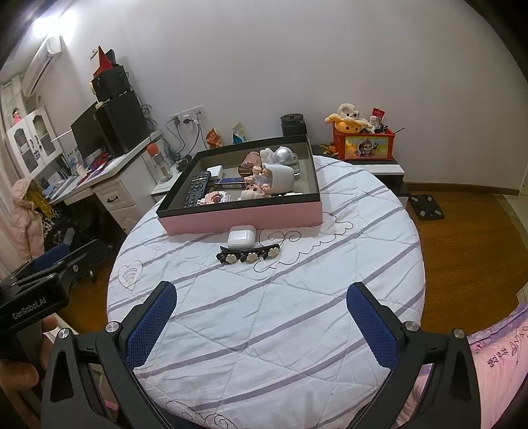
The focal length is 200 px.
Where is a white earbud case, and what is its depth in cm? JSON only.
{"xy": [242, 236], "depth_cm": 30.0}
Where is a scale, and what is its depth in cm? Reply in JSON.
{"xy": [426, 206], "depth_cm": 110.6}
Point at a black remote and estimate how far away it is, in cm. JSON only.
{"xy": [197, 189], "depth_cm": 39.8}
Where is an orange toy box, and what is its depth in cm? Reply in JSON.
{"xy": [363, 144], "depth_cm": 89.8}
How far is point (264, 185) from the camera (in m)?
0.340
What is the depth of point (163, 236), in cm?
36.6
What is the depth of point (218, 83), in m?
0.973
